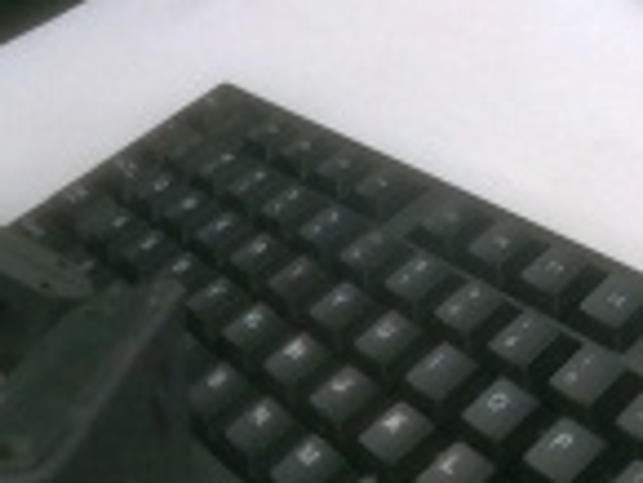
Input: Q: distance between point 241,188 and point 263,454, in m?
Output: They're about 0.105 metres apart.
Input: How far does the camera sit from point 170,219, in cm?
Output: About 30.4 centimetres.
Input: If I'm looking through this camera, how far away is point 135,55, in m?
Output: 0.445 metres from the camera.
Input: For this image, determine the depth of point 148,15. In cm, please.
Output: 47.5 centimetres from the camera.
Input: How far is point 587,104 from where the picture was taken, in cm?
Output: Roughly 32.9 centimetres from the viewpoint.
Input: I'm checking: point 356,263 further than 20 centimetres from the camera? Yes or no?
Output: Yes
